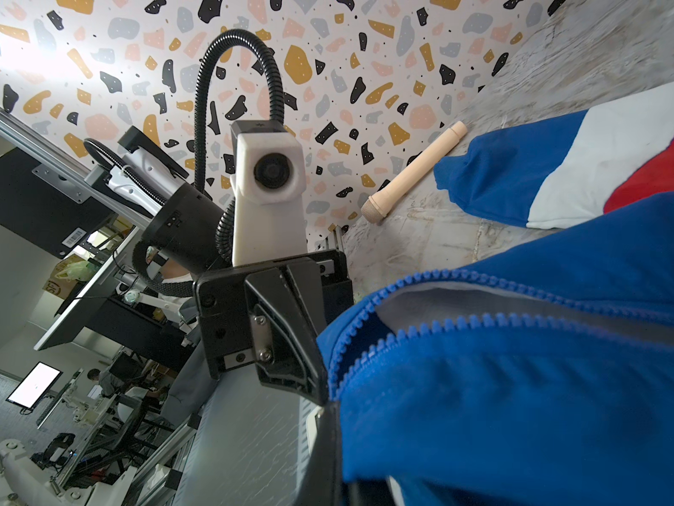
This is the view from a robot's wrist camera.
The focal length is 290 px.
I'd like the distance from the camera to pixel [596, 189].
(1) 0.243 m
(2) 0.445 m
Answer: 1
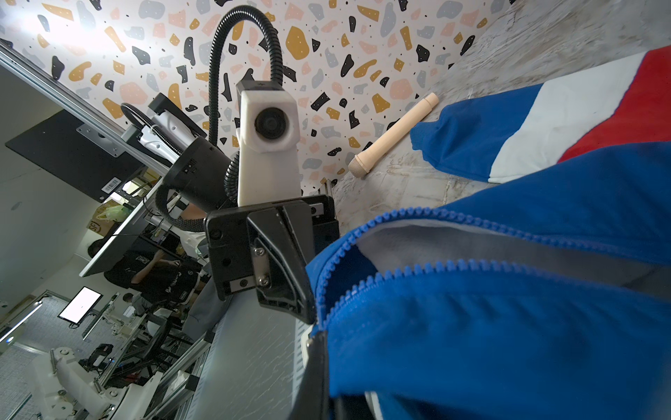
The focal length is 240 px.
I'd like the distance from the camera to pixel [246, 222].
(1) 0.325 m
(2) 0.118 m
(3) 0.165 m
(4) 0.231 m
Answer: 3
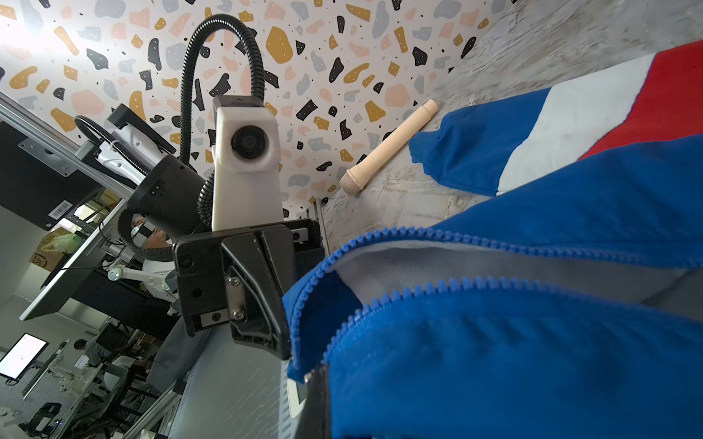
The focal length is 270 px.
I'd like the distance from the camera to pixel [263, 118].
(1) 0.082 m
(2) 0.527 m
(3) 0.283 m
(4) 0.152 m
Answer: 4
